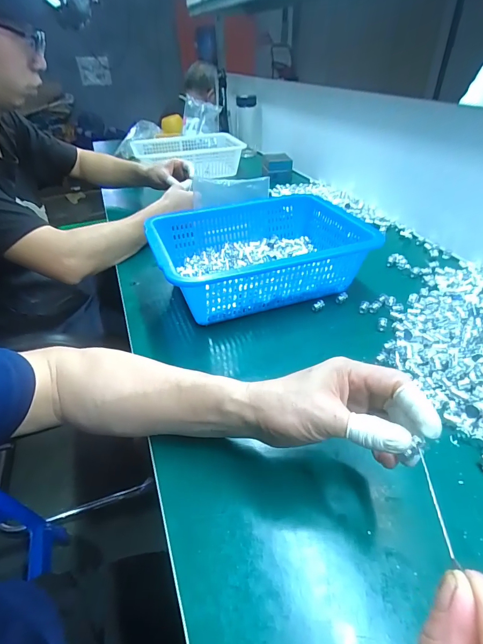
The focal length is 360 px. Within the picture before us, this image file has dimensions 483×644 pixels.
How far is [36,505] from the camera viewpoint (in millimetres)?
1001

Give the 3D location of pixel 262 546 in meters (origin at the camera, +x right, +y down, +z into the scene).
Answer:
(0.016, 0.175, 0.270)

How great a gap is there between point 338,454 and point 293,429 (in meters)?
0.096

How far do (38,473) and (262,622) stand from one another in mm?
1017

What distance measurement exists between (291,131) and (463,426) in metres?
1.068

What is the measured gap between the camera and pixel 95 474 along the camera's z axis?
3.455 ft

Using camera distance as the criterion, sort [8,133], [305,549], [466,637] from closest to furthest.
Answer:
1. [466,637]
2. [305,549]
3. [8,133]

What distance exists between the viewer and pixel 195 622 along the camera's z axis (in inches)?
9.17

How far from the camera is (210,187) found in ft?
2.393

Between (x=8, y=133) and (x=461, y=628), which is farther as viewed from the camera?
(x=8, y=133)

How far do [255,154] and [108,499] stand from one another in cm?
124.2

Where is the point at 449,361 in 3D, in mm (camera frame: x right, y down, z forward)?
(231, 45, 392)

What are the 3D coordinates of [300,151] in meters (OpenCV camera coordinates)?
(0.193, -0.556, 1.188)

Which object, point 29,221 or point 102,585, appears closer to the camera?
point 102,585

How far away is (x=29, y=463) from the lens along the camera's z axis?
100.7 centimetres

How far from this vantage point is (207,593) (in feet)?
0.806

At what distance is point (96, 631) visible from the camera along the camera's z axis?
394 millimetres

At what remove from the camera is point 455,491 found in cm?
30.3

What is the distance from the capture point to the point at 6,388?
0.951ft

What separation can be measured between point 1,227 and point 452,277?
0.704 meters

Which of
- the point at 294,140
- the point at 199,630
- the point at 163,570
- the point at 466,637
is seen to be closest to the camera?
the point at 466,637

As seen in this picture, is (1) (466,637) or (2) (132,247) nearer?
(1) (466,637)

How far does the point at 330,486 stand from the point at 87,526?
0.986 meters
